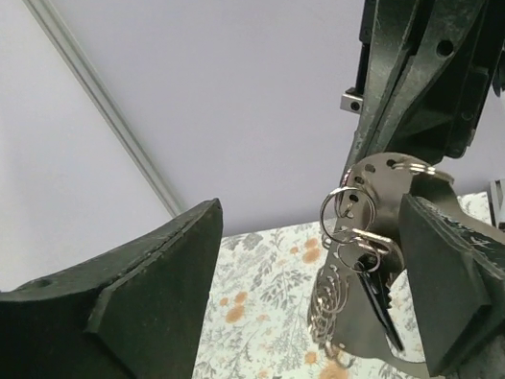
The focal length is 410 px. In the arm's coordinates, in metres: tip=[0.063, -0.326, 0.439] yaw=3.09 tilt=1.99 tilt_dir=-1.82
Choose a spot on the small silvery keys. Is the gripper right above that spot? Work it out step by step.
Small silvery keys: at (365, 248)
Spot straight below the gripper: (362, 311)
Gap right in the picture ≈ 0.011 m
Gap up in the picture ≈ 0.008 m
Picture right, in the arm's axes = (cos(yaw), sin(yaw)) = (cos(3.09), sin(3.09)) = (-0.999, 0.052)
Picture up, in the arm's axes = (-sin(yaw), cos(yaw)) = (-0.052, -0.999)
Move = gap right × picture right + gap up × picture up = 0.011 × (-0.999, 0.052) + 0.008 × (-0.052, -0.999) = (-0.011, -0.007) m
New position = tip + move = (0.063, -0.326) + (-0.011, -0.007) = (0.052, -0.333) m
Distance to move = √((-0.011)² + (-0.007)²) = 0.013 m
Lined up (within 0.02 m)? 0.013 < 0.02, so yes
